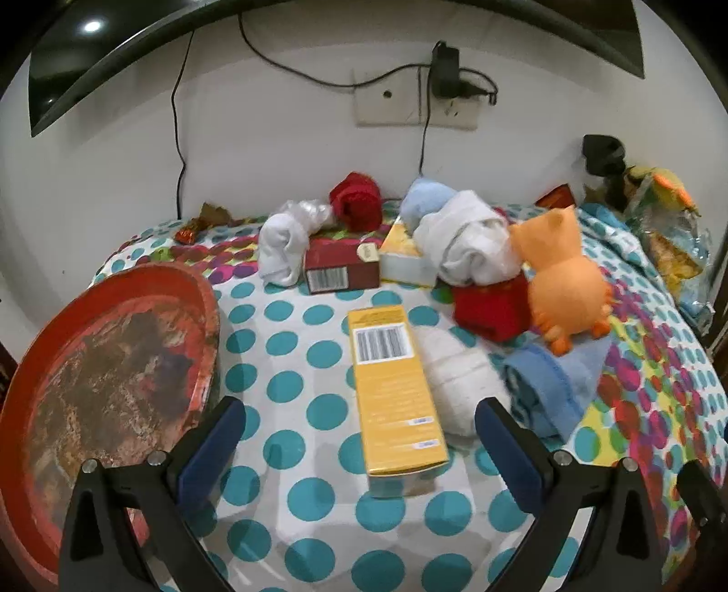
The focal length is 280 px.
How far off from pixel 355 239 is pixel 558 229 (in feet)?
0.703

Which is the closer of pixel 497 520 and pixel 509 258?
pixel 497 520

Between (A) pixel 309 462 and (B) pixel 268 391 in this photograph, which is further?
(B) pixel 268 391

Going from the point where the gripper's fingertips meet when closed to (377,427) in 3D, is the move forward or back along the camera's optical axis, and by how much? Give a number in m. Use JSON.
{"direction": "back", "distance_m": 0.029}

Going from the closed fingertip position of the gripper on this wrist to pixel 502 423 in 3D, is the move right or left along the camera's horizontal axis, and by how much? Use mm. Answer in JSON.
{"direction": "right", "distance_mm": 49}

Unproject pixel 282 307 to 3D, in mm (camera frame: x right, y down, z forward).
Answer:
(-63, -6, 225)

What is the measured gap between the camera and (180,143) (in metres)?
0.287

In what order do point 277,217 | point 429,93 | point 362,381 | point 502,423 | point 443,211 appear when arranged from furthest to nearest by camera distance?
point 429,93
point 277,217
point 443,211
point 362,381
point 502,423

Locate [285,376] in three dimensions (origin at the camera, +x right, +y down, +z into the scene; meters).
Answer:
(-0.048, 0.040, 0.175)

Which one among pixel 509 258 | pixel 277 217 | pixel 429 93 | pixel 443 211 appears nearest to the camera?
pixel 509 258

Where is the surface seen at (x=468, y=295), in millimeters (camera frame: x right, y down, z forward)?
(77, -13, 188)

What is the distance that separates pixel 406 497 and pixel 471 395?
0.198 ft

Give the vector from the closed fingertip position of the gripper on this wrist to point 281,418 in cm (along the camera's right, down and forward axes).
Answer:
(-4.6, 2.7, 2.3)

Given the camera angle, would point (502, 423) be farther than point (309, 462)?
No

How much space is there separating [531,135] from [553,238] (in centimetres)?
32.5

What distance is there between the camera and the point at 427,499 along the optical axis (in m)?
0.115

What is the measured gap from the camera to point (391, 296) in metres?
0.227

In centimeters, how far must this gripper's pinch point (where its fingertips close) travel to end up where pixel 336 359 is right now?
5.7

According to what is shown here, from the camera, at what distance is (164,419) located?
148mm

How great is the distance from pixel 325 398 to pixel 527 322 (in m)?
0.144

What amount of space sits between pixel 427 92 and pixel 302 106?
161 millimetres

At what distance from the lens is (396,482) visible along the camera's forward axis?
0.321 feet

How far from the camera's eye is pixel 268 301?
232 millimetres

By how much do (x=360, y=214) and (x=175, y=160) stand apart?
29.8cm

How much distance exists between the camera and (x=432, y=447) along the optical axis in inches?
3.66

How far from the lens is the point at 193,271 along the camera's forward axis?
210 millimetres

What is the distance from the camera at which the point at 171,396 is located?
16.1 cm
